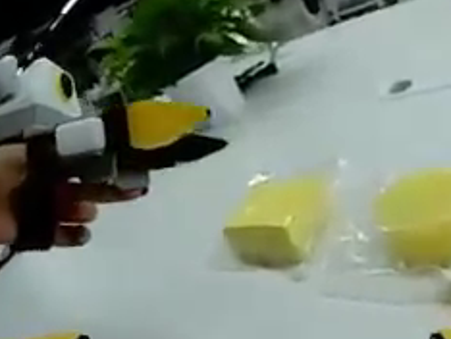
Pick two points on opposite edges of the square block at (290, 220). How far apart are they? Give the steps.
Actual size ≈ 10.0 cm
Opposite edges: (226, 220), (328, 220)
Apparent size = 328 - 226 = 102 px
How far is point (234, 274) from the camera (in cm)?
39.2
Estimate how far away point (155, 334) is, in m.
0.367
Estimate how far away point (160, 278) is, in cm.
45.6
